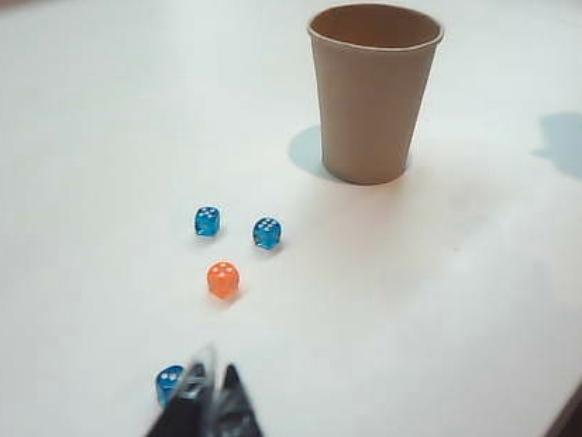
(1) Based on this wrist cam shot, is the cup at column 364, row 117 left of where the TCP is now? Return a boolean.
Solution: False
(2) How far away is the orange dice at column 223, row 277 from the hand's fingertips in mm?
Solution: I estimate 212 millimetres.
(3) would 200 millimetres of forward travel leave the gripper short of the cup at column 364, row 117
Return a boolean.
Solution: True
